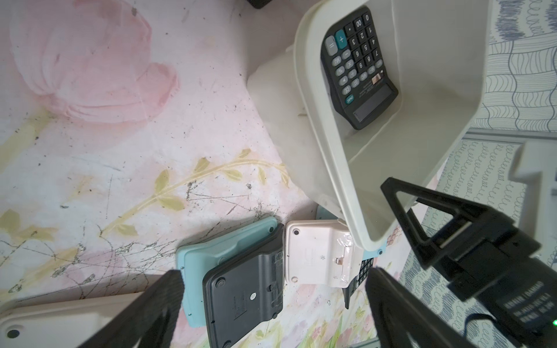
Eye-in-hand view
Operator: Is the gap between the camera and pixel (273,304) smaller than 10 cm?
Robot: nope
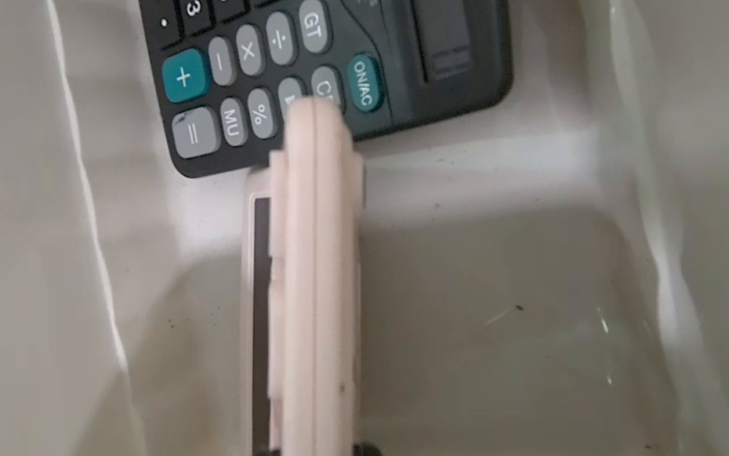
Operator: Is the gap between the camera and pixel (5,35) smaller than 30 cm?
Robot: yep
